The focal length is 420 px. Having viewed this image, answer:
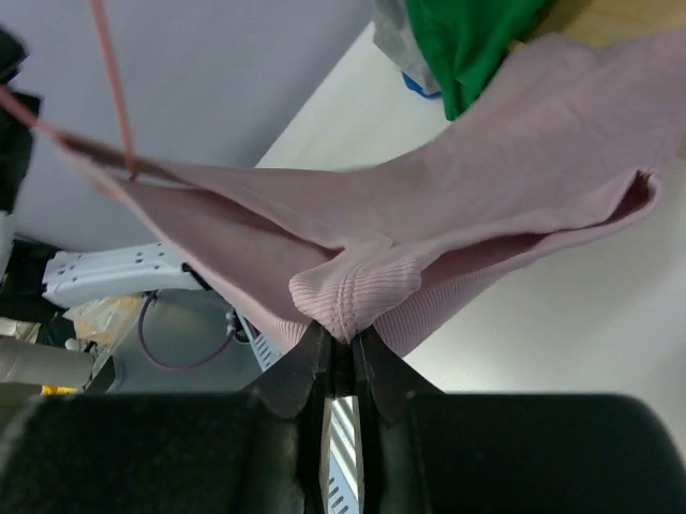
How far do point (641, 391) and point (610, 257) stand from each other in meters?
0.118

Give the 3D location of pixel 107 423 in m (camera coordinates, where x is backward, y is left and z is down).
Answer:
(-0.033, 0.019, 0.013)

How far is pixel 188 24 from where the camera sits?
0.644m

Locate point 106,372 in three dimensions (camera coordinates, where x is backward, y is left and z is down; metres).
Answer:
(-0.876, 0.507, 0.233)

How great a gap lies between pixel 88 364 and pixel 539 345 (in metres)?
0.960

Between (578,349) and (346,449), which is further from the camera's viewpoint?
(346,449)

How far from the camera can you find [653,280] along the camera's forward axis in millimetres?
354

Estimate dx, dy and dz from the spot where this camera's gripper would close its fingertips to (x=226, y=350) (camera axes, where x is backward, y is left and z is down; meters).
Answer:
(-0.515, 0.189, 0.122)

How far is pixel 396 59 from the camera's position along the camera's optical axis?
22.28 inches

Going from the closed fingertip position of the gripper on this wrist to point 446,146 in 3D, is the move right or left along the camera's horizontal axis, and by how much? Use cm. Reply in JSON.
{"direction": "right", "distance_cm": 9.9}

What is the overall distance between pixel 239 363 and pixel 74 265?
0.262 metres

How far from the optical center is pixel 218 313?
2.342ft

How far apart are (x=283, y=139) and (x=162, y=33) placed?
0.249m

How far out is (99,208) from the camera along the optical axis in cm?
75.0

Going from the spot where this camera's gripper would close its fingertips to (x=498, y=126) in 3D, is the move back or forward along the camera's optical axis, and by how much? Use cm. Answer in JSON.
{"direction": "forward", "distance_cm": 23.2}

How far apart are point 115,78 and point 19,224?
302 millimetres

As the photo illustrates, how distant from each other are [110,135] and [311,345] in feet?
2.407

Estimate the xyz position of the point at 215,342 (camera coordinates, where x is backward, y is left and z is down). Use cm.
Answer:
(-68.9, 21.6, 13.2)

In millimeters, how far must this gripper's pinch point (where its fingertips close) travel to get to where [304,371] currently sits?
60

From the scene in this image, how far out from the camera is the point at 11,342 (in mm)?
839

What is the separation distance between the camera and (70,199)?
0.715 metres

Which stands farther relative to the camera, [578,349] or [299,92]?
[299,92]

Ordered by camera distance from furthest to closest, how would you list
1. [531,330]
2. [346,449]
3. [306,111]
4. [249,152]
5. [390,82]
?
[249,152] → [306,111] → [390,82] → [346,449] → [531,330]

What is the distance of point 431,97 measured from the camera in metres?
0.583

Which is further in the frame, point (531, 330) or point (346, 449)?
point (346, 449)

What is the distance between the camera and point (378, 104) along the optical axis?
646mm

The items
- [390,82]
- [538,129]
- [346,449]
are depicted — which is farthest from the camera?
[390,82]
